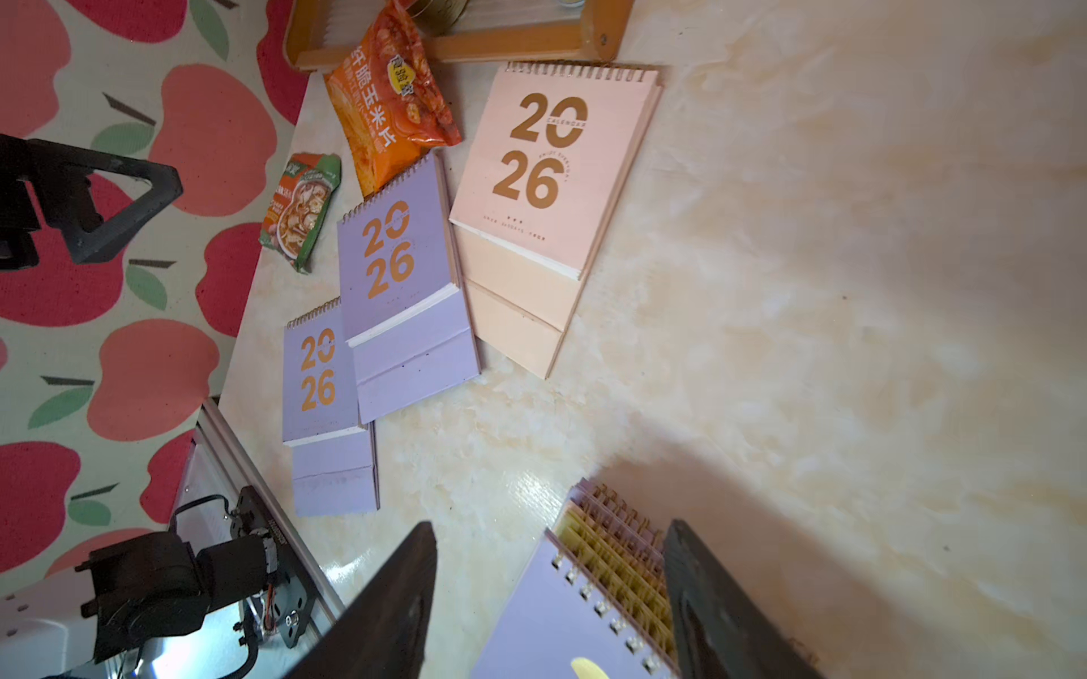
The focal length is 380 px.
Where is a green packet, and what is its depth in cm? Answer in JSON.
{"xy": [307, 182], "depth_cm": 49.0}
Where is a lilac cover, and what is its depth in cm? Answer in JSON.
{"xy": [416, 187], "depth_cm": 37.6}
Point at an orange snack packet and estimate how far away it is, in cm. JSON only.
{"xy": [390, 107], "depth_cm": 35.7}
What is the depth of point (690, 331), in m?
0.239
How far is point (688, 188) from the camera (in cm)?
24.9
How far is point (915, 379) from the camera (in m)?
0.183
